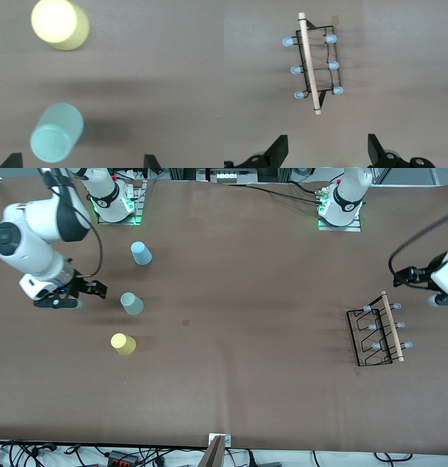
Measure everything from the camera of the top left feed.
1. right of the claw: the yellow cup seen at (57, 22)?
No
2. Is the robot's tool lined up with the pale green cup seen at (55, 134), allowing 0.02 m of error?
No
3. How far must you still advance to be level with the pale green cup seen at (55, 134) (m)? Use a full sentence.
The axial distance from the jaws to the pale green cup seen at (55, 134) is 0.110 m.
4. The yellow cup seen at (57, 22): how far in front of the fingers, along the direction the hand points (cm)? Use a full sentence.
The approach-axis offset between the TCP and the yellow cup seen at (57, 22) is 10.2 cm.
